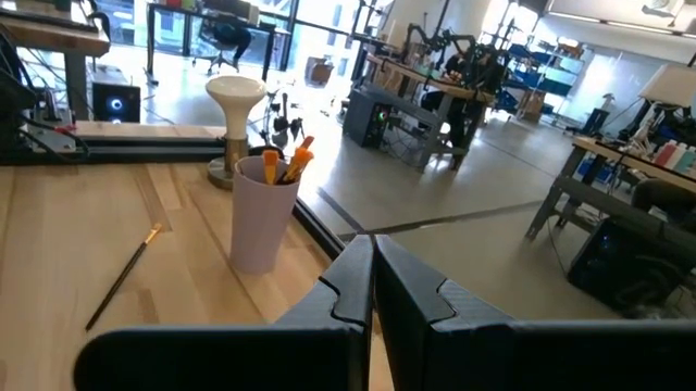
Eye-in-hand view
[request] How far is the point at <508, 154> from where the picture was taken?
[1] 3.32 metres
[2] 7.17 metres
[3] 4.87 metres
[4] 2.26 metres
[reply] [3] 4.87 metres
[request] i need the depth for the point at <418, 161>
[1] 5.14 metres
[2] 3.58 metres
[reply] [2] 3.58 metres
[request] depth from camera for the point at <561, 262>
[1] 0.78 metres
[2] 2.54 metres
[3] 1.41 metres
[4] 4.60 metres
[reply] [2] 2.54 metres
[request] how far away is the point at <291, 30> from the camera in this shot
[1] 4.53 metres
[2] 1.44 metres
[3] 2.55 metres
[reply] [1] 4.53 metres
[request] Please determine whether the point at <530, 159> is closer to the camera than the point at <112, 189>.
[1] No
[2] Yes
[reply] [1] No
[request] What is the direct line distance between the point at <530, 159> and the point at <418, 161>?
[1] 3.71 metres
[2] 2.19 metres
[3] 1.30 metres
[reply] [2] 2.19 metres
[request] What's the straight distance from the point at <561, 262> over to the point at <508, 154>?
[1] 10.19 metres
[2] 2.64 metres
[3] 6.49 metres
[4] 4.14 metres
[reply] [2] 2.64 metres
